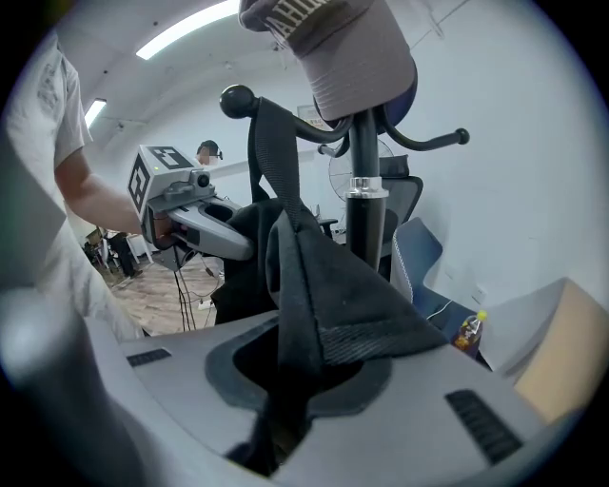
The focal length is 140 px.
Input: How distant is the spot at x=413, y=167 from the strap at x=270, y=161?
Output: Approximately 57.6 inches
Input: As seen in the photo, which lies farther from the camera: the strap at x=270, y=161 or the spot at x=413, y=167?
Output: The spot at x=413, y=167
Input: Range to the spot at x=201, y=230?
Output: Approximately 4.8 inches
